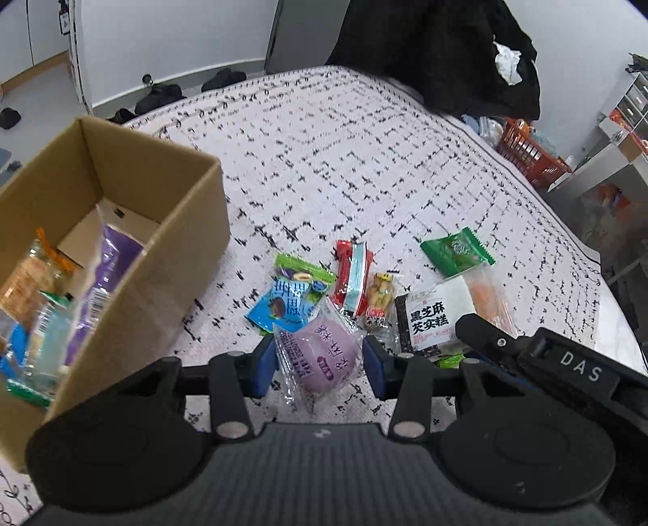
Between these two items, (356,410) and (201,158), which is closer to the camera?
(201,158)

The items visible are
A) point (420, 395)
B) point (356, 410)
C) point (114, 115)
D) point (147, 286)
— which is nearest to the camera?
point (420, 395)

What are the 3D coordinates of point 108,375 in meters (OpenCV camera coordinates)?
(-0.103, 0.051, 0.112)

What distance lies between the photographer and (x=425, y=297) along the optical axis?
0.221 metres

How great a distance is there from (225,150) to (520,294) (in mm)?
366

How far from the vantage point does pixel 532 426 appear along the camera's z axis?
50 mm

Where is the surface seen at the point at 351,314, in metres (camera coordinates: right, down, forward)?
(0.023, 0.035, 0.230)

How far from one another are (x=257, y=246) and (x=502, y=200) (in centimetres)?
35.4

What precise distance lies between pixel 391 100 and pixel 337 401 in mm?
461

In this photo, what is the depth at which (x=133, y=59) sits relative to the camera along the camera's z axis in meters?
0.805

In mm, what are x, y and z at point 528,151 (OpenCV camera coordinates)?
(383, -218, 428)

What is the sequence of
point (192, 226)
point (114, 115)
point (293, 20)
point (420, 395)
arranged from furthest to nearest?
point (293, 20)
point (114, 115)
point (192, 226)
point (420, 395)

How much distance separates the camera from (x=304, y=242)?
0.261 metres

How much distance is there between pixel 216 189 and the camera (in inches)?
6.54

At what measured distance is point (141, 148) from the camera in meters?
0.168

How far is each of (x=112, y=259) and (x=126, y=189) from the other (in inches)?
3.20

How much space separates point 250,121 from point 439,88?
33.0 cm

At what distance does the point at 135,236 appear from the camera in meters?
0.219

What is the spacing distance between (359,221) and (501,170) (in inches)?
12.47

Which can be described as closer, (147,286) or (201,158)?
(147,286)

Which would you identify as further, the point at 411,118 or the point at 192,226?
the point at 411,118

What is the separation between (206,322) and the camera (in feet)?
0.676

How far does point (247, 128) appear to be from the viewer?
32.7 cm
